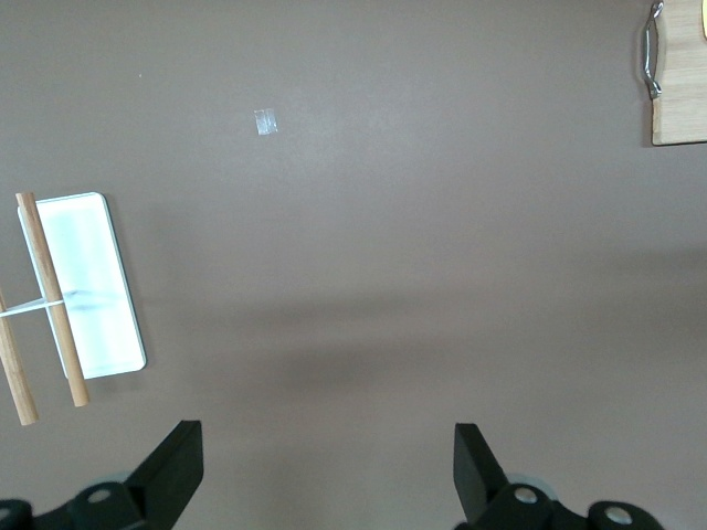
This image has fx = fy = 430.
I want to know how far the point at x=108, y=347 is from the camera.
approximately 0.580 meters

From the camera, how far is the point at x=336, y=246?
approximately 0.577 meters

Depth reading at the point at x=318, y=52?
approximately 0.535 meters

